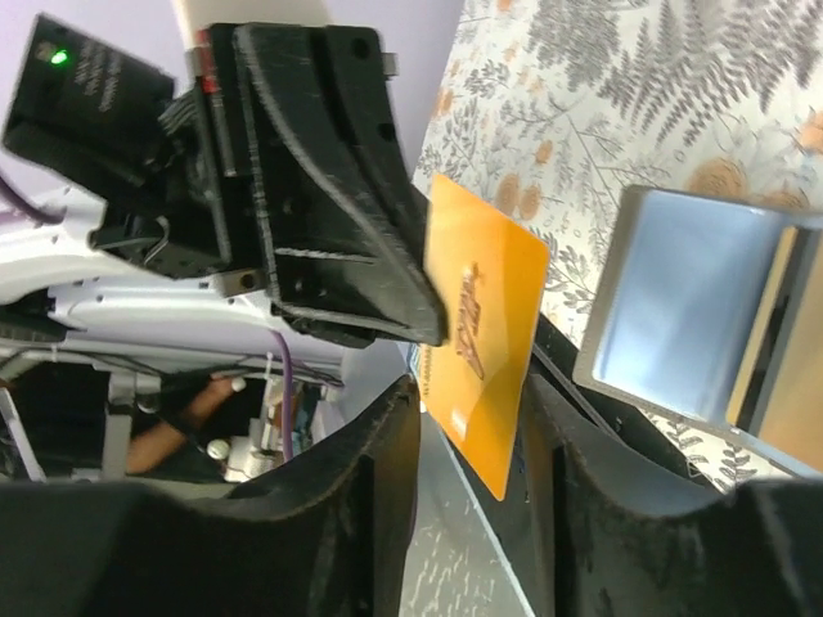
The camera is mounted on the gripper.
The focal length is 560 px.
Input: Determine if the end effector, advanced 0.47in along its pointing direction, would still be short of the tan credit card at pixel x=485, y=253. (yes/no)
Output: yes
